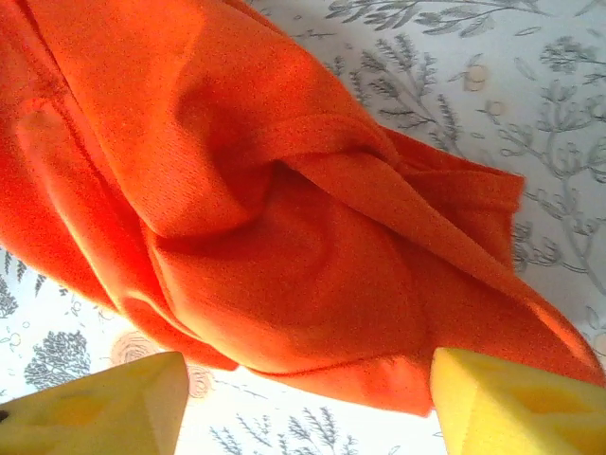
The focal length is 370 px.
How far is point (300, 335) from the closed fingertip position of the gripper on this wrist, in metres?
0.034

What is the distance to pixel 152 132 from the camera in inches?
5.33

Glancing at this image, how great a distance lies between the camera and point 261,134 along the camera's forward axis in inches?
5.68

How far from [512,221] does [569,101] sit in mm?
63

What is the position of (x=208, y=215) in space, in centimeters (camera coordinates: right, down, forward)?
(-3.4, -0.4, 13.1)

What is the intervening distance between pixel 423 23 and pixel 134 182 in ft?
0.539

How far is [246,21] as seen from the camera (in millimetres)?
149

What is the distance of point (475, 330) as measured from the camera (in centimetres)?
14.3

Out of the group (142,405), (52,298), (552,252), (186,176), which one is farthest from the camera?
(52,298)

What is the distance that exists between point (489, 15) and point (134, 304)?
22.4cm

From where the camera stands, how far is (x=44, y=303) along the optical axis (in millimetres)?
247

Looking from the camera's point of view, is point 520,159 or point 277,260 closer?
point 277,260

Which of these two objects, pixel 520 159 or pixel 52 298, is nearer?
pixel 520 159

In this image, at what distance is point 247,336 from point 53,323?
0.192m

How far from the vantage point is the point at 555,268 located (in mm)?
171

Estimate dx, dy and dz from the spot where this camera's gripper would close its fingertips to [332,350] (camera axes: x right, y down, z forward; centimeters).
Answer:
(0.8, 0.8, 3.6)

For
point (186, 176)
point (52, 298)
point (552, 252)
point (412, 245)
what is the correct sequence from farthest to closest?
point (52, 298) > point (552, 252) > point (412, 245) > point (186, 176)

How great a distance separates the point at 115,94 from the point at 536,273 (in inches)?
8.28

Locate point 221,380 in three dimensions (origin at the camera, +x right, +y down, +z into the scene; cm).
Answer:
(-4.9, 8.8, 21.2)

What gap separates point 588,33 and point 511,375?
0.181 meters

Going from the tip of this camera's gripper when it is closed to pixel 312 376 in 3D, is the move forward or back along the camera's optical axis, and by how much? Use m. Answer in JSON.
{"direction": "forward", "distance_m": 0.042}

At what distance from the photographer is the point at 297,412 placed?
0.655 ft

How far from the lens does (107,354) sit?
0.232 metres

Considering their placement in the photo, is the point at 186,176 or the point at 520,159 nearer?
the point at 186,176

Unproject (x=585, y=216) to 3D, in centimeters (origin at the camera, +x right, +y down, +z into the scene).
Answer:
(13.0, -0.5, 16.9)

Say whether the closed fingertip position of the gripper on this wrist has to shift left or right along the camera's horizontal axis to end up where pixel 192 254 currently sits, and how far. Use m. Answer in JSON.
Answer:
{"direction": "left", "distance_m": 0.041}

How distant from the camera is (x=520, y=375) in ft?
0.241
